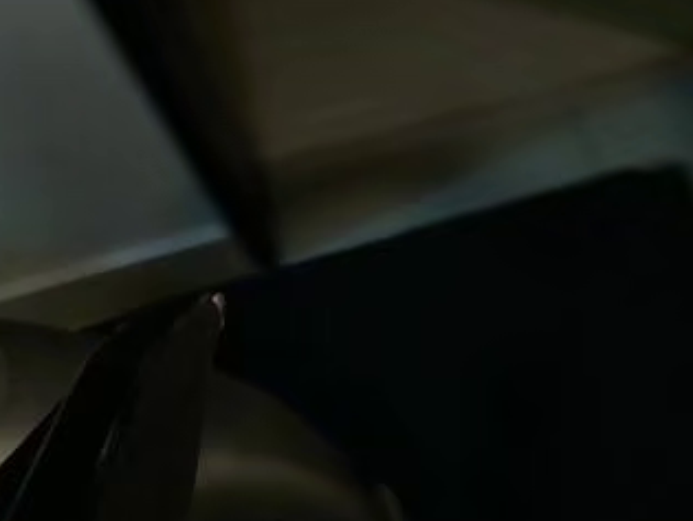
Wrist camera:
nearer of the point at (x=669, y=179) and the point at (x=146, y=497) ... point at (x=146, y=497)
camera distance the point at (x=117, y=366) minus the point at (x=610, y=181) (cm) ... -89.0
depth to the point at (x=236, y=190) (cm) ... 98.6
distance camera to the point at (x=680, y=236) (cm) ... 92.6
